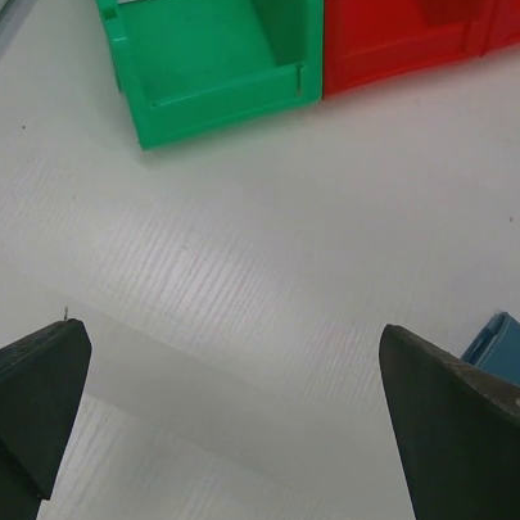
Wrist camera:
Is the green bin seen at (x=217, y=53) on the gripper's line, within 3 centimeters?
no
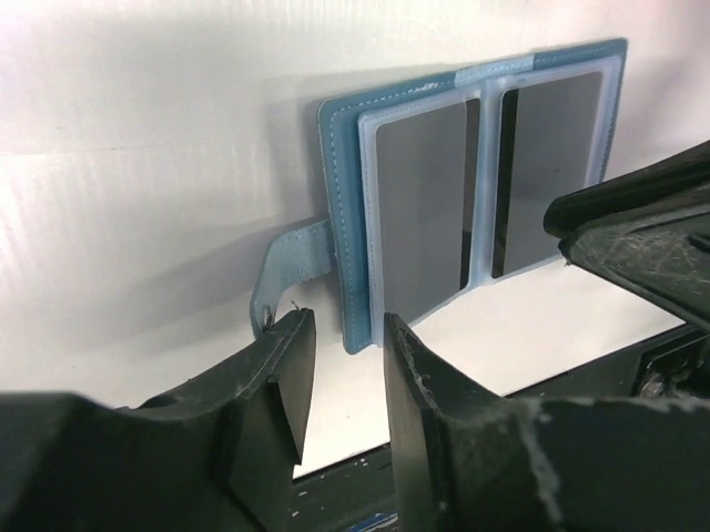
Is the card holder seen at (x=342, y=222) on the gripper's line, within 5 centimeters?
yes
